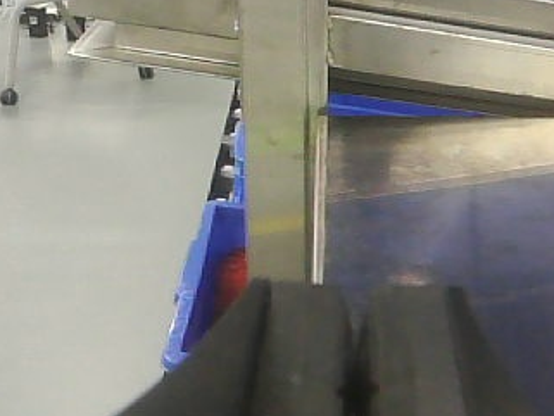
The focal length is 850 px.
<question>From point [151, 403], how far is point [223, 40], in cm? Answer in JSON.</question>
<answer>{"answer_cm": 58.9}</answer>
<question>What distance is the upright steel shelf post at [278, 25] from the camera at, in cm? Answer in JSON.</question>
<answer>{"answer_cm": 60.7}</answer>
